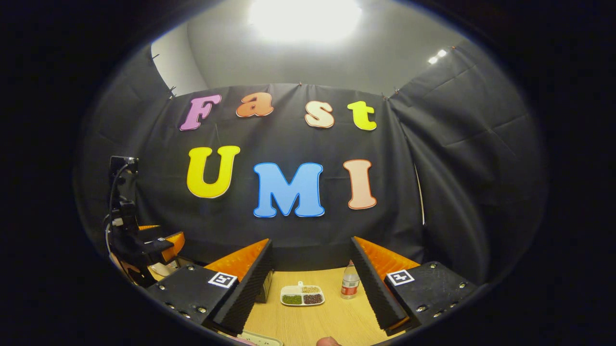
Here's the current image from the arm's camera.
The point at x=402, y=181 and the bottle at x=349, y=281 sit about 702 mm from each other.
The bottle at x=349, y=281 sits 380 mm from the camera.
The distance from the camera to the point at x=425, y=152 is 739 mm.
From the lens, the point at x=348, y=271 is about 400 mm away.
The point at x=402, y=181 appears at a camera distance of 804 mm.
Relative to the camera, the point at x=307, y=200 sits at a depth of 716 mm.
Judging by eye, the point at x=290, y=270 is 636 mm from the camera.
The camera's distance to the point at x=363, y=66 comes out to 1656 mm.
